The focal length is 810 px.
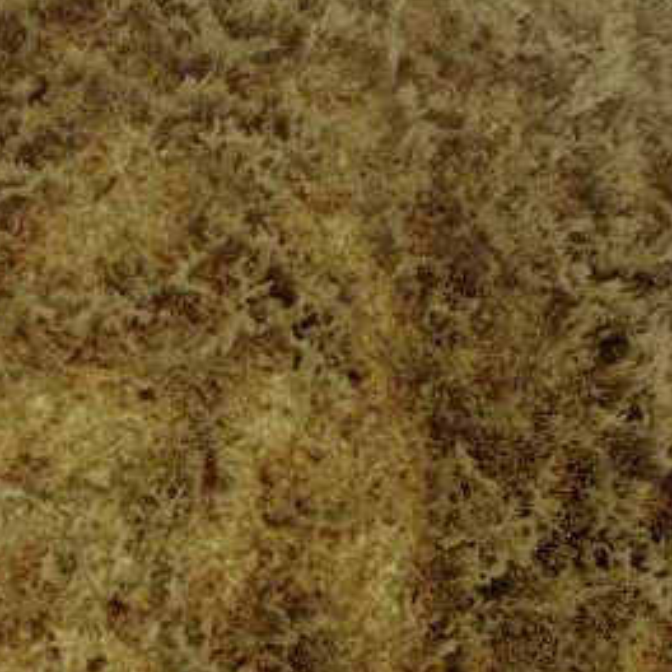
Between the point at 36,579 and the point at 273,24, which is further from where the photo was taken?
the point at 273,24

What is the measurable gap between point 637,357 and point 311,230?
182 centimetres

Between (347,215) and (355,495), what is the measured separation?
1.37 metres

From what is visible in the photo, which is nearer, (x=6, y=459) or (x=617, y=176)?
(x=6, y=459)

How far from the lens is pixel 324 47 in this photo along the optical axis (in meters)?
4.19

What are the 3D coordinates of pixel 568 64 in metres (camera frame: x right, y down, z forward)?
(1.40, -1.63, 4.63)

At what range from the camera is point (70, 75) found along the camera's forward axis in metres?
3.81

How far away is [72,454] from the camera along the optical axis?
11.7 ft

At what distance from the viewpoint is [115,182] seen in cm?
389

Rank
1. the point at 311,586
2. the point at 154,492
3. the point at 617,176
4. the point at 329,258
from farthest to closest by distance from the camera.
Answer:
the point at 617,176 → the point at 329,258 → the point at 311,586 → the point at 154,492

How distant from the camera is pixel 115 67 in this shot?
402 cm

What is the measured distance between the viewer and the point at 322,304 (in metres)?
3.71

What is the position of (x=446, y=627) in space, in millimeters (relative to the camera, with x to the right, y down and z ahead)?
(482, 1200, 3823)

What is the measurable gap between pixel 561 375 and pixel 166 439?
6.24 ft

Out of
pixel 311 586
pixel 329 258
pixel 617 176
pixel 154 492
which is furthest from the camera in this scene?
pixel 617 176

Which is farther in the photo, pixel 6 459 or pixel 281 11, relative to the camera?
pixel 281 11

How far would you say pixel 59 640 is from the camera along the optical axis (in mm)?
3428

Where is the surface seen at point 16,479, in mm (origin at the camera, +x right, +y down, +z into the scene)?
(-1282, 537, 3487)

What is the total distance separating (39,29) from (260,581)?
269 centimetres

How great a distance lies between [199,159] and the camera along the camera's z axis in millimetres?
3915

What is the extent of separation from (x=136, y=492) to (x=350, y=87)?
95.4 inches

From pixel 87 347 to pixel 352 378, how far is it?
1.24 meters

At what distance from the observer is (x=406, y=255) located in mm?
4067
